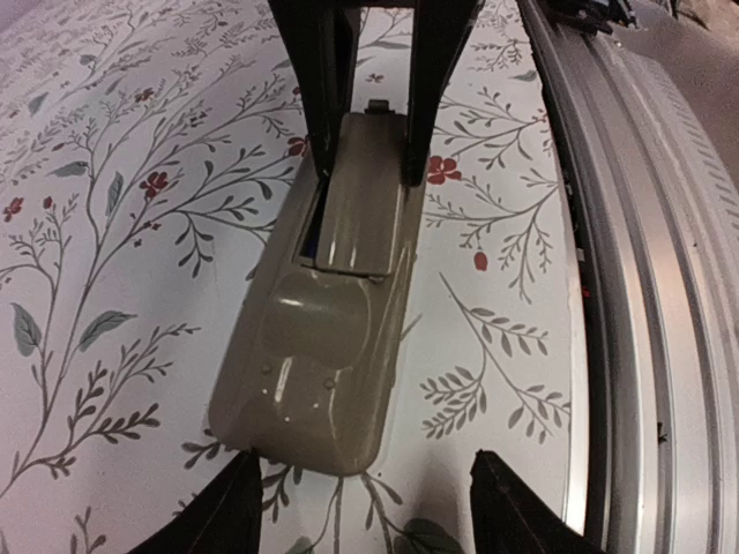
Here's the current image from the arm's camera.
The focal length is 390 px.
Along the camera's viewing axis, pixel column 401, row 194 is 12 centimeters out.
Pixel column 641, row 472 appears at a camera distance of 10 centimeters.
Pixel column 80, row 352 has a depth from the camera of 12 centimeters.
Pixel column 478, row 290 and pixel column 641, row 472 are 9 centimeters apart.
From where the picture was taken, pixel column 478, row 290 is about 14 centimeters away.
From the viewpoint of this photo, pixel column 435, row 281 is 14 centimeters away.
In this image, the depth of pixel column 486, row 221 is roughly 16 centimeters.
